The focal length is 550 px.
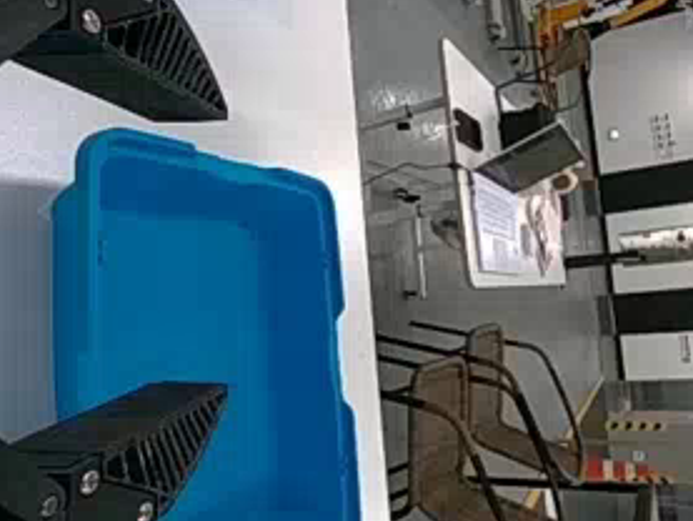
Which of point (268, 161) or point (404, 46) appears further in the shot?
point (404, 46)

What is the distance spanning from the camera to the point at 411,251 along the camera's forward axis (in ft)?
8.294

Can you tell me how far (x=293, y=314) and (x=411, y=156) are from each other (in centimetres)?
229.2

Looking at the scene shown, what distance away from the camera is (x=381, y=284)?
2283 mm

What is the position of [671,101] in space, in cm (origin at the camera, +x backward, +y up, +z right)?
(-683.3, 217.1, 442.3)

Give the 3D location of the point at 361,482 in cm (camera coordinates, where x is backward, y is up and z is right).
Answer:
(-63.3, -25.5, 1.9)

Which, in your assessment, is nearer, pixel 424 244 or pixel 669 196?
pixel 424 244

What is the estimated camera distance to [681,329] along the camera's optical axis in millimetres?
6997

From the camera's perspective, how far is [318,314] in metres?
0.492

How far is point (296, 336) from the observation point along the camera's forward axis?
500 millimetres

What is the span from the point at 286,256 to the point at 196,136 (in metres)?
0.129

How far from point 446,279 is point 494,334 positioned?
83.0 centimetres

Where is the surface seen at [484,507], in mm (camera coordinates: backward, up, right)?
(-1586, -734, 410)

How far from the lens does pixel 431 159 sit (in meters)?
2.900

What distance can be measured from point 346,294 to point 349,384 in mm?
104

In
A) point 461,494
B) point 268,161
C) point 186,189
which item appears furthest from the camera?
point 461,494

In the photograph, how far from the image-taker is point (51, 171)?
378 mm

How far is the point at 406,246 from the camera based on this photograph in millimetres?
2521

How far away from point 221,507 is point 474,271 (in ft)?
2.779

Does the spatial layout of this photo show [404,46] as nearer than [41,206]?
No

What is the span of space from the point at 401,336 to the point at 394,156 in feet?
2.734

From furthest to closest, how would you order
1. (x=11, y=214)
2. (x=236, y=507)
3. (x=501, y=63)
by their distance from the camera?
(x=501, y=63), (x=236, y=507), (x=11, y=214)

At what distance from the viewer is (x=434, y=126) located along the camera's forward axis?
2.986m
